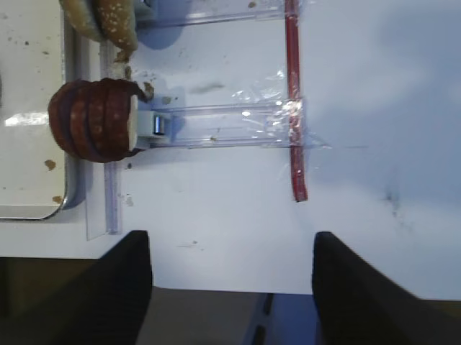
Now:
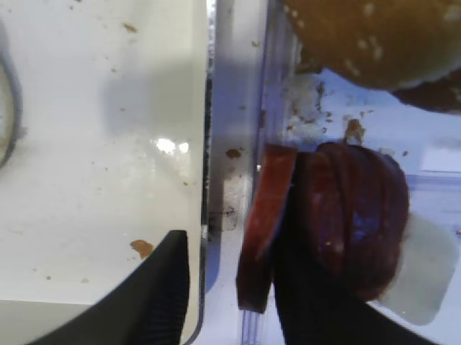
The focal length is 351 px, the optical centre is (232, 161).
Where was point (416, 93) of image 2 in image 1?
[107, 36]
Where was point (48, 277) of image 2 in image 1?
[4, 188]
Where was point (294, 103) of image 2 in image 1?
[117, 76]
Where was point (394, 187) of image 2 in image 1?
[120, 82]
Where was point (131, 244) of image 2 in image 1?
[44, 162]
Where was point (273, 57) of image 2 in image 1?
[105, 56]
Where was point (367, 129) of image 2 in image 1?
[154, 86]
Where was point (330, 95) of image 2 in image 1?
[133, 71]
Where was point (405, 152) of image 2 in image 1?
[175, 95]
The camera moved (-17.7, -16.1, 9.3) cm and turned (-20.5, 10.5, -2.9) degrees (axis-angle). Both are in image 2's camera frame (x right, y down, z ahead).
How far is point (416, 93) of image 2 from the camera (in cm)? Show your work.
In image 1: (107, 36)
Lens distortion: small
With the camera's turn undone = (107, 36) rotated by (20.5, -10.5, 2.9) degrees = (-3, -171)
Disparity in x = -3 − 416 = -419 px
Pixels from centre = -3 − 232 = -235 px
Depth = (focal length × move right − pixels from centre × move ahead) ÷ disparity = (351 × (-17.7) − (-235) × 9.3) ÷ (-419) = (-6212.7 − (-2185.5)) ÷ (-419) = -4027.2 ÷ (-419) = 9.6 cm
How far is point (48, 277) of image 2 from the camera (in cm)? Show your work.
In image 1: (4, 188)
Lens distortion: small
With the camera's turn undone = (4, 188) rotated by (20.5, -10.5, 2.9) degrees = (-114, 37)
Disparity in y = 37 − 277 = -240 px
Pixels from centre = 37 − 161 = -124 px
Depth = (focal length × move down − pixels from centre × move ahead) ÷ disparity = (351 × (-16.1) − (-124) × 9.3) ÷ (-240) = (-5651.1 − (-1153.2)) ÷ (-240) = -4497.9 ÷ (-240) = 18.7 cm
